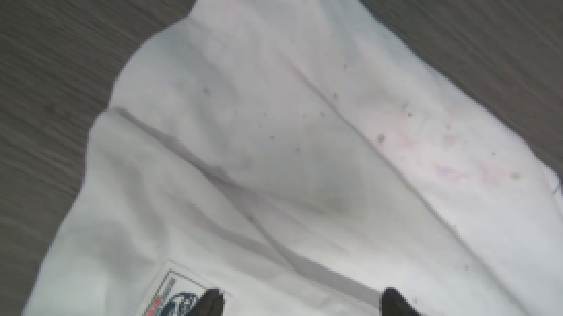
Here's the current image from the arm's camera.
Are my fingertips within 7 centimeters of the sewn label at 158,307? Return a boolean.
False
